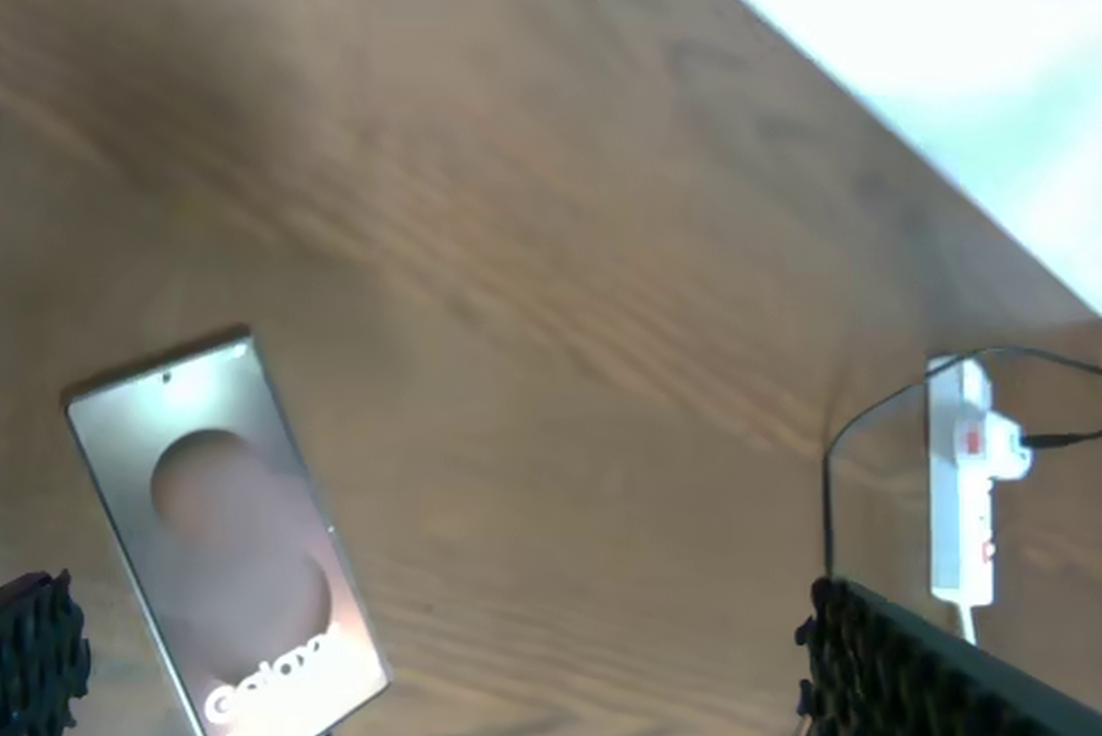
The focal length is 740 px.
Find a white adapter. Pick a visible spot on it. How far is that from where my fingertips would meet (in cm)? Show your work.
Where the fingertips would meet: pixel (451, 619), depth ≈ 9.5 cm
White adapter: pixel (978, 451), depth ≈ 58.0 cm
Ahead = object depth − fingertip depth = 58.0 − 9.5 = 48.5 cm
Right of the fingertips ≈ 41.6 cm
Down from the fingertips ≈ 4.0 cm
Total distance = √(ahead² + right² + down²) = √(48.5² + 41.6² + 4.0²) = 64.0 cm
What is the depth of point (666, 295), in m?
0.47
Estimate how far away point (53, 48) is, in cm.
29.2
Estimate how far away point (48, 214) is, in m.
0.28
